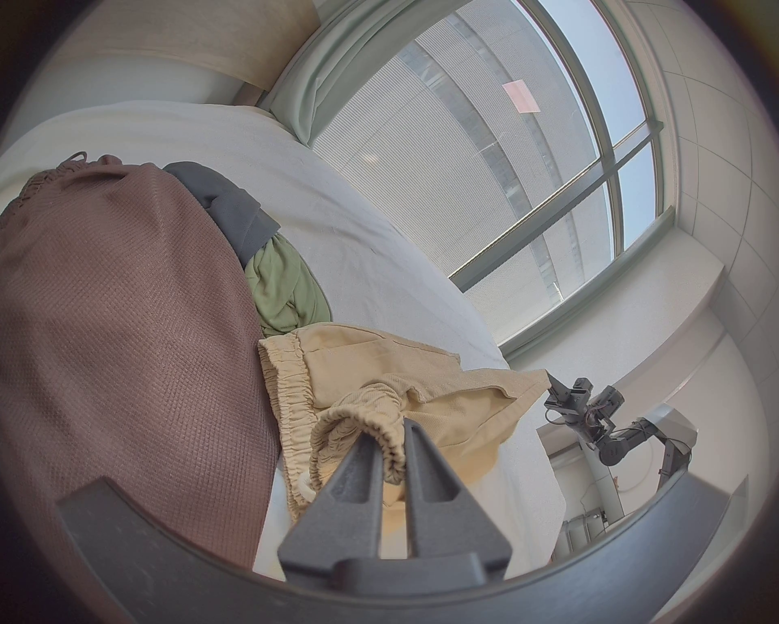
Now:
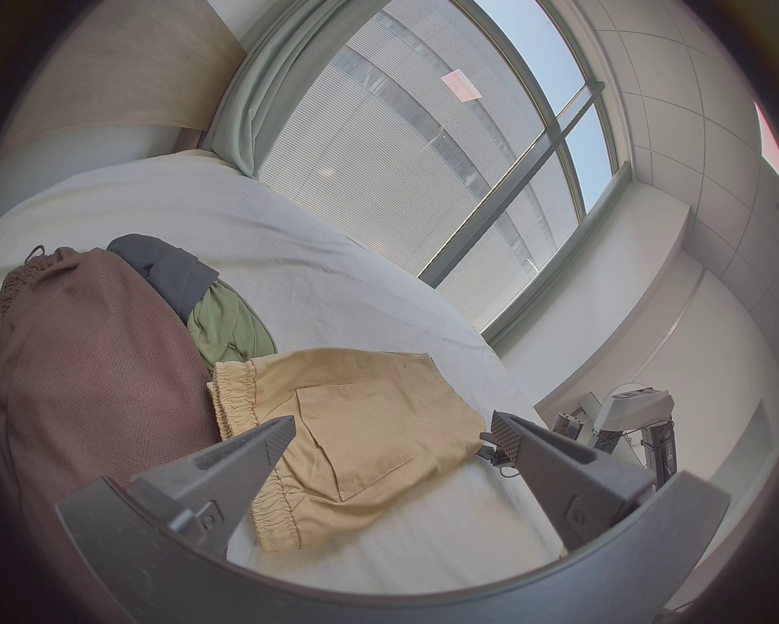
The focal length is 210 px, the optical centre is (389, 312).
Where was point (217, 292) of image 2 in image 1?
[280, 244]
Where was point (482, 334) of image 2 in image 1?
[500, 348]
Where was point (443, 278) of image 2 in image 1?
[472, 285]
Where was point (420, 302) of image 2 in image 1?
[452, 303]
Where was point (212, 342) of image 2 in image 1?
[270, 296]
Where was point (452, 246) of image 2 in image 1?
[488, 254]
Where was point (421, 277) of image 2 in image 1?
[452, 279]
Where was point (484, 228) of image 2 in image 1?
[524, 242]
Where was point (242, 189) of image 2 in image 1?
[298, 154]
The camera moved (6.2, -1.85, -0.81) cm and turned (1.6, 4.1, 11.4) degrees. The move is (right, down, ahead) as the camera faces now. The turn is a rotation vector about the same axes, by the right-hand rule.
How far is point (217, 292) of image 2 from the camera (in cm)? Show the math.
Same point in image 1: (280, 244)
Lens distortion: too large to triangulate
Depth by eye ≈ 21.1 cm
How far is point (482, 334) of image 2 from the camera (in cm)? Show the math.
Same point in image 1: (500, 348)
Lens distortion: too large to triangulate
Depth by eye ≈ 199.9 cm
